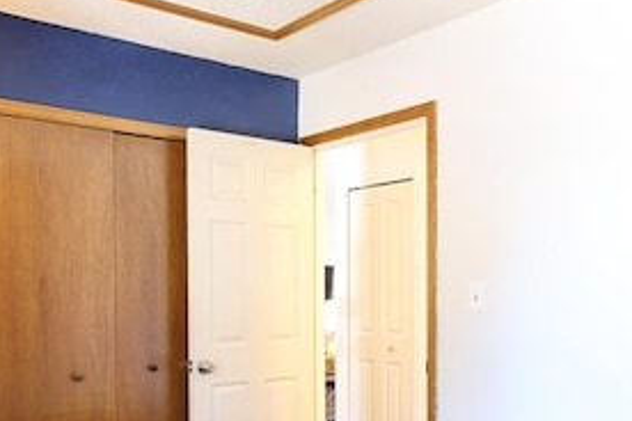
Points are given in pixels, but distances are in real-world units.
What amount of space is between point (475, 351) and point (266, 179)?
1.35 meters

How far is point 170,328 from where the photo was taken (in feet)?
9.89

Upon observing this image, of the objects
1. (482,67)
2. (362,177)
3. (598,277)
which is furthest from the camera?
(362,177)

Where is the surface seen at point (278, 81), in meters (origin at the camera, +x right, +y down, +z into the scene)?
(-0.23, -0.68, 3.62)

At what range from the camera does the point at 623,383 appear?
90.0 inches

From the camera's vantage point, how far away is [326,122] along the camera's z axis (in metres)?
3.52

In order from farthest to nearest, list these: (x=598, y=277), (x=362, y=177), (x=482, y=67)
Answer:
(x=362, y=177)
(x=482, y=67)
(x=598, y=277)

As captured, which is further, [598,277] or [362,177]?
[362,177]

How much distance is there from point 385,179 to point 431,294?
202cm

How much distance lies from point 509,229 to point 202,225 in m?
1.36

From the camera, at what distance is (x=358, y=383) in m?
4.78

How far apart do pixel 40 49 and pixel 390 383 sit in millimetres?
3218

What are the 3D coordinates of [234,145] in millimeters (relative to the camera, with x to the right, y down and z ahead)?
(-426, -310, 3219)

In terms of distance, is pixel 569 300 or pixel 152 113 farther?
pixel 152 113

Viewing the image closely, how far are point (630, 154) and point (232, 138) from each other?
1712 mm

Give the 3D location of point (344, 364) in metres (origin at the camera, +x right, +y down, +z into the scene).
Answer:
(0.21, 1.23, 4.90)

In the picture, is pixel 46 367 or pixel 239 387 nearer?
pixel 46 367

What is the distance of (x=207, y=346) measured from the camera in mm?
2948

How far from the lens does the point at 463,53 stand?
2.93 m

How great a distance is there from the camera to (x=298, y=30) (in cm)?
298

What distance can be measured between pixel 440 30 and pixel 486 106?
44 cm

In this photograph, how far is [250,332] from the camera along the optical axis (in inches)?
124

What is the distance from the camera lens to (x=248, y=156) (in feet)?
10.7
